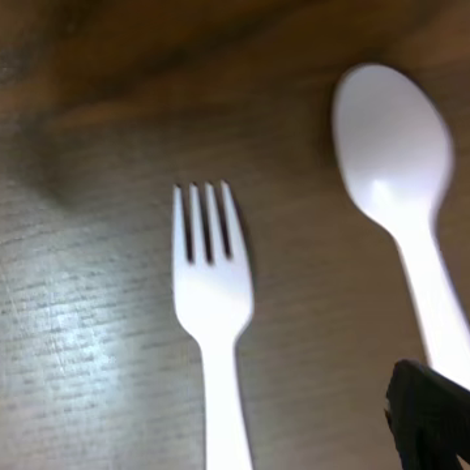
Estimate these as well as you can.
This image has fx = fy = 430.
Prompt: How far would the fingers have to move in a straight line to touch the thin white handle seen at (454, 358) in millimetres?
Response: 125 mm, roughly.

